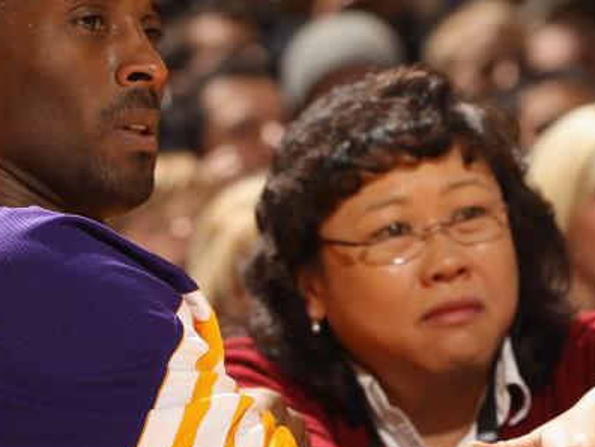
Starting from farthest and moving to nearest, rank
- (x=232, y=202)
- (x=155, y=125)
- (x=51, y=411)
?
1. (x=232, y=202)
2. (x=155, y=125)
3. (x=51, y=411)

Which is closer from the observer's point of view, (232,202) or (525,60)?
(232,202)

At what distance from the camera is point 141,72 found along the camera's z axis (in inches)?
177

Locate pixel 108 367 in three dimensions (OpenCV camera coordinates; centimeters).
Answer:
(-20, 16, 396)

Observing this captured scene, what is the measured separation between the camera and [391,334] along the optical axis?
6.03 metres

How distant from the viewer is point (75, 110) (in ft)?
14.6

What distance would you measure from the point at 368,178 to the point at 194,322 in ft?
5.80

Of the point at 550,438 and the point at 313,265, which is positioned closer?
the point at 550,438

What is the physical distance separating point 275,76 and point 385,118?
7.79m

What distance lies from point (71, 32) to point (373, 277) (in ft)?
5.34

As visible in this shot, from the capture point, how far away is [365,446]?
5.97m

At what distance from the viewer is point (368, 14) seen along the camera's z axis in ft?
46.4

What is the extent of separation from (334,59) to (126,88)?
8048 mm

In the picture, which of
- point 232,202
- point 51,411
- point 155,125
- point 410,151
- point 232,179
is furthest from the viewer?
point 232,179

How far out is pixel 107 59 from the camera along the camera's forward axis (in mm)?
4480

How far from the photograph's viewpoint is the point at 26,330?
3964 mm

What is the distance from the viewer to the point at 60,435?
3954 mm

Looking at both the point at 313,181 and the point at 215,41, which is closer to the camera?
the point at 313,181

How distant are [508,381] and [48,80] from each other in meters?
1.76

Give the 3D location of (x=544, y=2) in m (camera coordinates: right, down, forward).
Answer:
(1.02, -0.91, 15.10)

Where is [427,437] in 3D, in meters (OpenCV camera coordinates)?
(0.22, 0.36, 6.18)

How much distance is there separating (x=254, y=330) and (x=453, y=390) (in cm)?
40

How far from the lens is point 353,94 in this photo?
20.6ft
